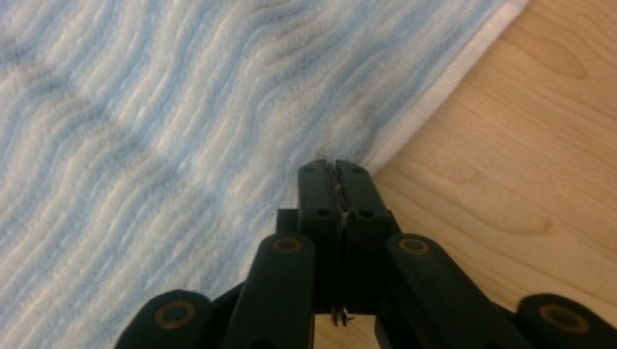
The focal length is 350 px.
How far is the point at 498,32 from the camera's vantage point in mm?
141

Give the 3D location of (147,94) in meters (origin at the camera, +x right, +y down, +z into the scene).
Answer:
(-0.064, -0.032, 0.135)

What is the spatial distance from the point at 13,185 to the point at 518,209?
20.0 cm

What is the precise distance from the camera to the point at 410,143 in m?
0.139

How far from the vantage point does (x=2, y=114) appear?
133mm

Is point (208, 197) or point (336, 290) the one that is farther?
point (208, 197)

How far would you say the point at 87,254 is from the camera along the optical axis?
0.437 feet

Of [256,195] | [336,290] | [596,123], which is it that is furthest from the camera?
[596,123]

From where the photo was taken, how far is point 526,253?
14.0 centimetres

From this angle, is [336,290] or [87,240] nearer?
[336,290]

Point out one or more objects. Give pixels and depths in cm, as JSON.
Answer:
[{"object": "towel", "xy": [114, 103], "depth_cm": 13.5}]

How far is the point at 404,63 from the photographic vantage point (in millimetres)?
139

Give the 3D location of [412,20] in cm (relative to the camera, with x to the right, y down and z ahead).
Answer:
(4.1, -6.2, 14.1)

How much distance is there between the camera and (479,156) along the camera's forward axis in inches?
5.53

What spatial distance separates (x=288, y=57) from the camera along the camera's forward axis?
137 mm

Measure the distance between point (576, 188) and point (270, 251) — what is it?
135mm

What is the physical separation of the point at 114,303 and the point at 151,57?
98 millimetres
